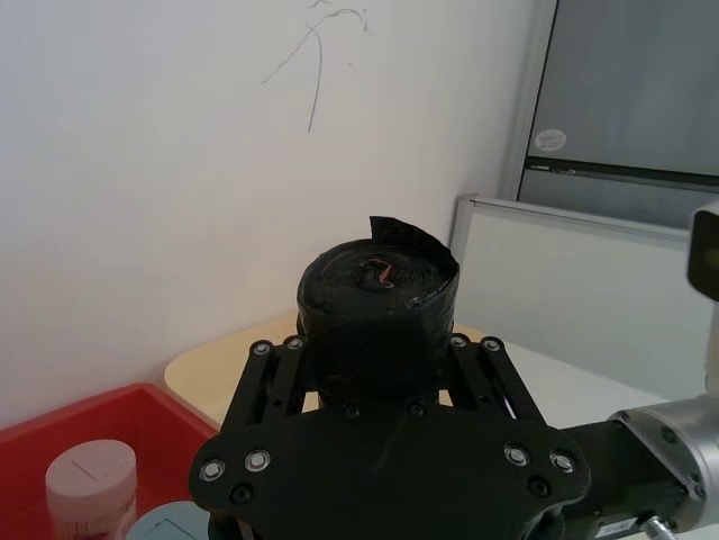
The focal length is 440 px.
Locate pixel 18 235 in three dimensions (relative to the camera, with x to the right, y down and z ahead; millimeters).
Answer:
(-241, -25, 310)

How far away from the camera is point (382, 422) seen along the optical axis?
0.113 meters

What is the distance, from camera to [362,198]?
0.661 m

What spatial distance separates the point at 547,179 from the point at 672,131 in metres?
0.258

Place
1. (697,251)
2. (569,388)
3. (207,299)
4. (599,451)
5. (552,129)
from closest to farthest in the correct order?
(697,251) < (599,451) < (207,299) < (569,388) < (552,129)

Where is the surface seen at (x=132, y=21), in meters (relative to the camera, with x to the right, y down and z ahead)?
(-0.176, -0.193, 0.339)

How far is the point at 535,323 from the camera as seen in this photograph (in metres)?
0.904

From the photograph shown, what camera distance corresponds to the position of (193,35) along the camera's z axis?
0.382 meters

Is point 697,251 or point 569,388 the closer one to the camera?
point 697,251

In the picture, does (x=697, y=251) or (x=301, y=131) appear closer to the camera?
(x=697, y=251)

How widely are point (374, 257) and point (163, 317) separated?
0.344m

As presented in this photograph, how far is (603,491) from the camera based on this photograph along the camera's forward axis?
17.7 centimetres

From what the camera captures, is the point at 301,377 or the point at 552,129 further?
the point at 552,129

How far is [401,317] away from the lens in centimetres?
12.8

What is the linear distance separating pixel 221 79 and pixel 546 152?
0.873 meters

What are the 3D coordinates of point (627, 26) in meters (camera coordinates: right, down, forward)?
(0.576, -0.524, 0.936)

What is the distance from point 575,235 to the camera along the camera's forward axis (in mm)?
838

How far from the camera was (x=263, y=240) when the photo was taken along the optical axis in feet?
1.696

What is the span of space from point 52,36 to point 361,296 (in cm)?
31.8

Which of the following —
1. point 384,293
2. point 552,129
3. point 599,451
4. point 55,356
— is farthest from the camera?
point 552,129

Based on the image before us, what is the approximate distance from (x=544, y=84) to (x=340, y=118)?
2.331ft

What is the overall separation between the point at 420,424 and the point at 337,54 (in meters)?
0.522

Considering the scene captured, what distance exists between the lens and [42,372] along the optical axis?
339 mm
